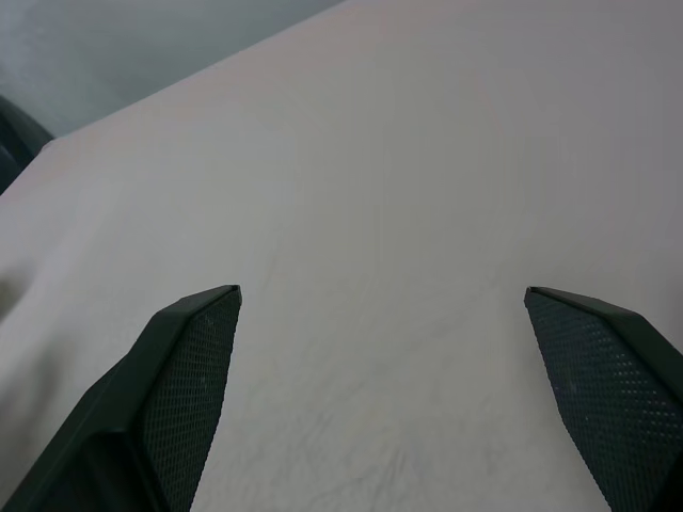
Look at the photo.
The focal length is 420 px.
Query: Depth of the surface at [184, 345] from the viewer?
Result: Around 0.069 meters
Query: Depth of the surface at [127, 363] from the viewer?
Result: Around 0.065 meters
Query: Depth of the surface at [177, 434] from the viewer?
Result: Around 0.066 meters
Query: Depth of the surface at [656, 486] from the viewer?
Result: Around 0.061 meters
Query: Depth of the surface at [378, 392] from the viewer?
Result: Around 0.181 meters
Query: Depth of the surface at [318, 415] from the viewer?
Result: Around 0.187 meters
